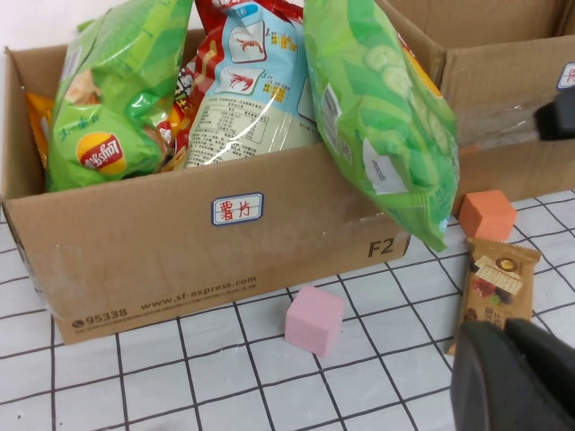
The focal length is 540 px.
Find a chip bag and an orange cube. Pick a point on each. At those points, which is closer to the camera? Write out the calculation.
Chip bag: at (386, 121), depth: about 31.1 cm
Orange cube: at (488, 215), depth: about 51.1 cm
Compare the depths: 31.1 < 51.1
Closer: chip bag
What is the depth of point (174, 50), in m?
0.41
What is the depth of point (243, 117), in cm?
40.1
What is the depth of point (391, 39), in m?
0.34
